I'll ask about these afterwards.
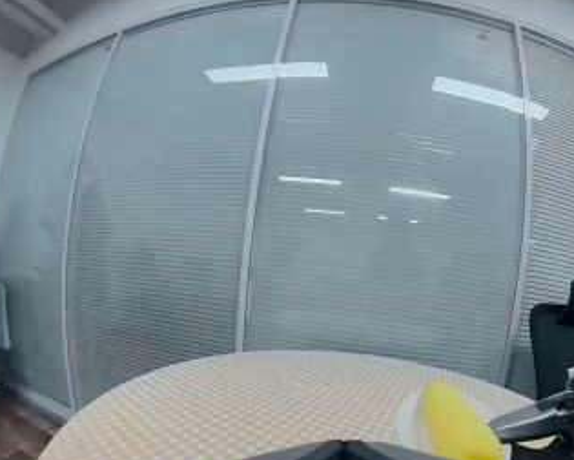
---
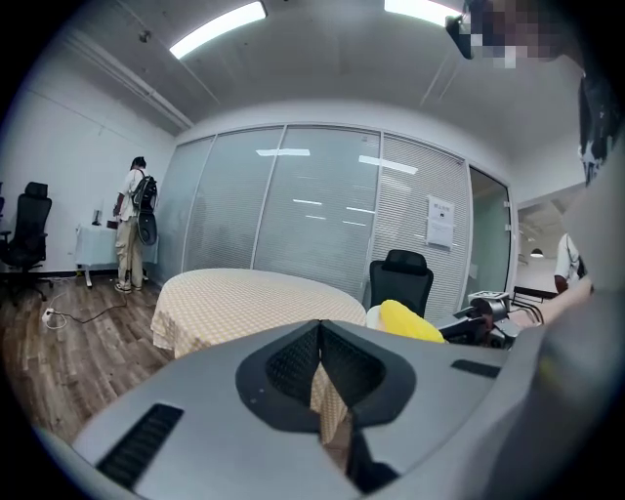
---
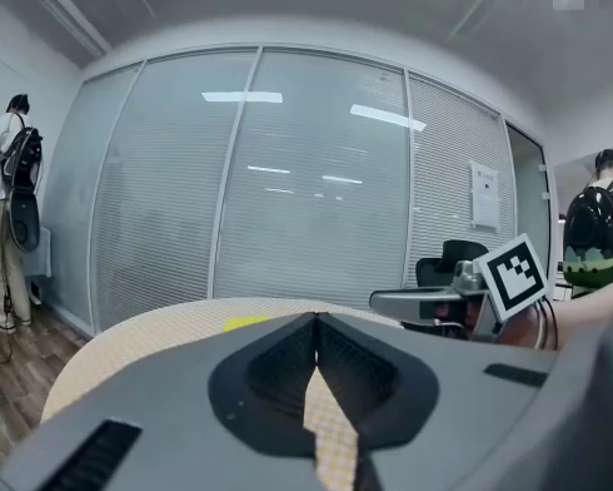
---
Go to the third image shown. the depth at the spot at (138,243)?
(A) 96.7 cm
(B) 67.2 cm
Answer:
(A) 96.7 cm
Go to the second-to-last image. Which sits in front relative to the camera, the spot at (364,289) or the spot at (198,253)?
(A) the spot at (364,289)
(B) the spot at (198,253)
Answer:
(A) the spot at (364,289)
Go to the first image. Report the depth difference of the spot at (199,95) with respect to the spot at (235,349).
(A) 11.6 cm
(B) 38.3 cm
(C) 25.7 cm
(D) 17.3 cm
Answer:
(C) 25.7 cm
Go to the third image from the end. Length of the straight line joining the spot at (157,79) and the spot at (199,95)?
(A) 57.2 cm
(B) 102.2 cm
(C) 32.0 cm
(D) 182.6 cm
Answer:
(C) 32.0 cm
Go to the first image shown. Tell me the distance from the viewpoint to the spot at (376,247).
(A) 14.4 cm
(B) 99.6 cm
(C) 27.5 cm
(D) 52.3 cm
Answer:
(B) 99.6 cm
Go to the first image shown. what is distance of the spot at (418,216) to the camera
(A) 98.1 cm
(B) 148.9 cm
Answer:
(A) 98.1 cm
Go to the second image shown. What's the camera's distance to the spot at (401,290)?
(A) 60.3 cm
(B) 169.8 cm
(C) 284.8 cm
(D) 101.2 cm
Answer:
(D) 101.2 cm
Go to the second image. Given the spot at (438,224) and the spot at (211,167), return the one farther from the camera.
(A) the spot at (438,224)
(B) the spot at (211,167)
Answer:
(B) the spot at (211,167)
